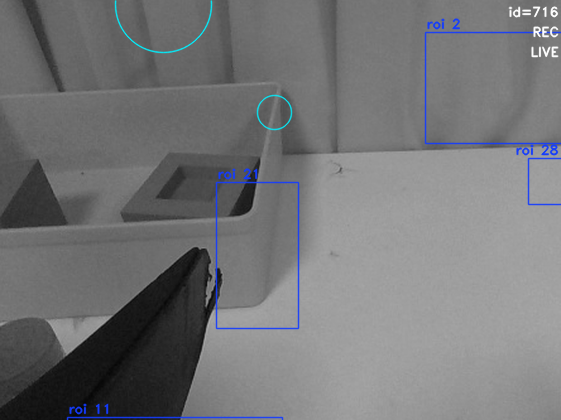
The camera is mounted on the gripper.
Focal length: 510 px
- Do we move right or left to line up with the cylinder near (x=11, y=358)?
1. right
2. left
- 2. left
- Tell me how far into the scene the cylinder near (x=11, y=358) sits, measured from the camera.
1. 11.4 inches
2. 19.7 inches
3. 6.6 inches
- 1. 11.4 inches
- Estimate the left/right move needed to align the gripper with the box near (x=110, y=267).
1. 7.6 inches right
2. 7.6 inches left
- 2. 7.6 inches left
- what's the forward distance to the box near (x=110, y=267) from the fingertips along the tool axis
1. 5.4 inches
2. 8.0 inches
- 2. 8.0 inches
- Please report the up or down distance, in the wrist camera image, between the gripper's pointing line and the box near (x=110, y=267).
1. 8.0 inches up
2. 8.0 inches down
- 2. 8.0 inches down
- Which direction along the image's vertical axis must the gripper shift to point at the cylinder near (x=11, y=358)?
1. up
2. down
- 2. down
